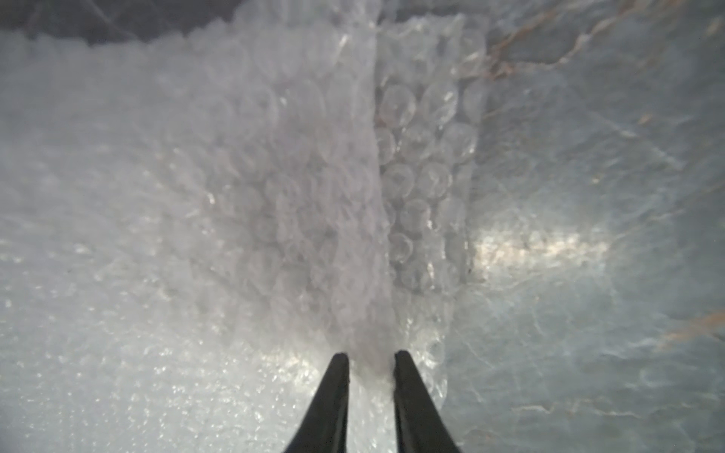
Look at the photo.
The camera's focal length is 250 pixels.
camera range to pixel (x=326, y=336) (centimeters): 10.5
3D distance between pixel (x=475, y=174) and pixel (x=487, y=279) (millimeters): 35
